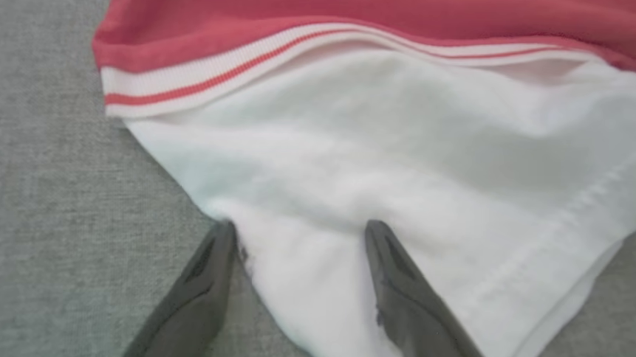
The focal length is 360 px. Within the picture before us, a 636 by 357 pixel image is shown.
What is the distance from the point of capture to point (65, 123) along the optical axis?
101mm

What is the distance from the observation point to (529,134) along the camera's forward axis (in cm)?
10.4

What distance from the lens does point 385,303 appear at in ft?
0.268

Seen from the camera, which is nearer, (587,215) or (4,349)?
(4,349)

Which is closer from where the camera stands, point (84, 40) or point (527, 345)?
point (527, 345)

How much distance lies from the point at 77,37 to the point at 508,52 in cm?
14.2

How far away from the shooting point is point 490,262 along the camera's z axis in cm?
9.9

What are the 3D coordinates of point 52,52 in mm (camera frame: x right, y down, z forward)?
(-86, -41, 113)

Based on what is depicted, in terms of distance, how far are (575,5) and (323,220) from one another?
11.7 cm

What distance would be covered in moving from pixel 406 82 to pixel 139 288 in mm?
92

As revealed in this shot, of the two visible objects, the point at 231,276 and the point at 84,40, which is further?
the point at 84,40

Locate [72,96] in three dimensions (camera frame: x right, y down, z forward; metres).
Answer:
(-0.074, -0.025, 0.106)

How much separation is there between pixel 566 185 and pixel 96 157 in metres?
0.134

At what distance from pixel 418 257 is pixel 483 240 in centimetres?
2.0

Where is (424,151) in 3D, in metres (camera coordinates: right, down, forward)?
(0.031, -0.008, 0.109)

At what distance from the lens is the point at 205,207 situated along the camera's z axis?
9.9 cm

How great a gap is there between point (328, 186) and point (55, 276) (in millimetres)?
72

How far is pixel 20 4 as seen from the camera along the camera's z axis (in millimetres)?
122

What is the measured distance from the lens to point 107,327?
78mm

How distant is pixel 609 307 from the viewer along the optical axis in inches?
4.01

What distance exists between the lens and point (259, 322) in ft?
0.278
